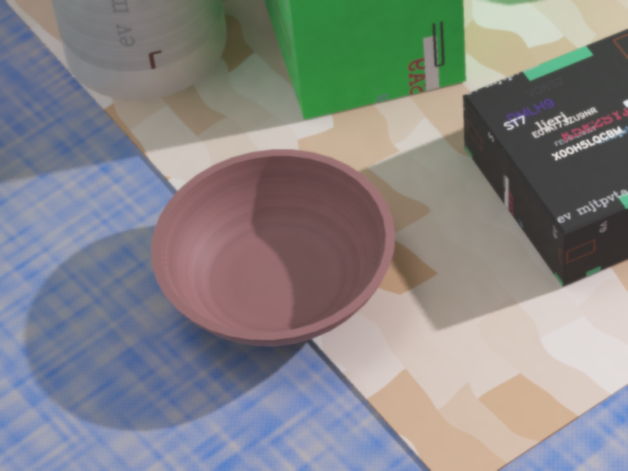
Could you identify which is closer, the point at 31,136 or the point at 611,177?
the point at 611,177

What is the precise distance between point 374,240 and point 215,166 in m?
0.06

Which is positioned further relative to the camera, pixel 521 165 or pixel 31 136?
pixel 31 136

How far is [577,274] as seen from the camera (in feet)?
2.29

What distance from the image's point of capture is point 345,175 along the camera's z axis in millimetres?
707

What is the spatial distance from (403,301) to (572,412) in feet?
0.23

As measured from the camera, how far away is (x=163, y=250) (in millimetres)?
695

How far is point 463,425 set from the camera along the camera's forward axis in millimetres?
668

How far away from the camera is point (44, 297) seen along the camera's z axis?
71.5 cm

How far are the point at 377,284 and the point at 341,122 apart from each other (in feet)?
0.31

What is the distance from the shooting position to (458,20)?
73.5cm

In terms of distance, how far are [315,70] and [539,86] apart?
7.8 cm

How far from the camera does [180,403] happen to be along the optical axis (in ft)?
2.24

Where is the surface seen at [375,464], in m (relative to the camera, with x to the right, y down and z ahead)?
(0.019, 0.071, 0.663)

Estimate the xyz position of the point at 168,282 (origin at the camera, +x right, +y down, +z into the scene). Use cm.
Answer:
(-4.7, 1.5, 68.3)

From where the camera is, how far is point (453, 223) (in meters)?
0.72

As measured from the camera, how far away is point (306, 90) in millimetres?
743

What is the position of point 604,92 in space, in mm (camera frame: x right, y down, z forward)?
(97, -48, 714)

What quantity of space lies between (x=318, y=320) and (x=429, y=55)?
4.40 inches

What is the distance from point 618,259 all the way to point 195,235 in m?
0.14
